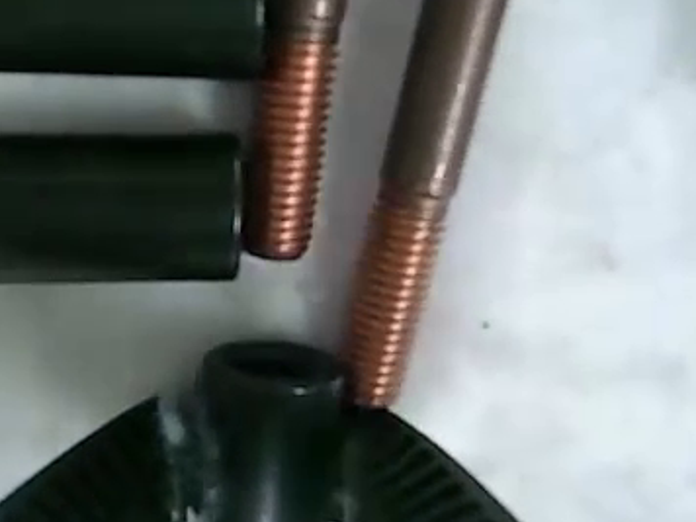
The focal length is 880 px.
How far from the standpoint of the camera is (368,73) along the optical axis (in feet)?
0.367

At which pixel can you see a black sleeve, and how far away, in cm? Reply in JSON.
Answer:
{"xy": [264, 515], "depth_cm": 10.3}

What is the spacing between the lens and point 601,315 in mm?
124

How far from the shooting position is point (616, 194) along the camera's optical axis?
0.395 feet

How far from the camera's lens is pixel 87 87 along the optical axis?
0.107 metres

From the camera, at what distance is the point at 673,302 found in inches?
4.92

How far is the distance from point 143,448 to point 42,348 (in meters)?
0.020

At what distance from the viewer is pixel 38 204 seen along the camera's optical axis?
9.4 centimetres

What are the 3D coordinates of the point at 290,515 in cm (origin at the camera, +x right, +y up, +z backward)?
(-0.7, -3.0, -10.4)

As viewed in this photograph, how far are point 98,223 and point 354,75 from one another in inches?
1.49

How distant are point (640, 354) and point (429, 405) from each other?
0.030 meters

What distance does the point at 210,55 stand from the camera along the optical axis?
3.78 inches

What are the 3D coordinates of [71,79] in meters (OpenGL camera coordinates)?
(-0.034, 0.022, -0.106)

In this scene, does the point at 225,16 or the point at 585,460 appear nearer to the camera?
the point at 225,16

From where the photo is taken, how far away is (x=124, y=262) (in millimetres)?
98

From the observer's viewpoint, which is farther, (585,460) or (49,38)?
(585,460)

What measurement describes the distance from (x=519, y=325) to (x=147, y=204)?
0.055 m

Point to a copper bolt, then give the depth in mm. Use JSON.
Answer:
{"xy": [456, 96], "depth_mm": 105}
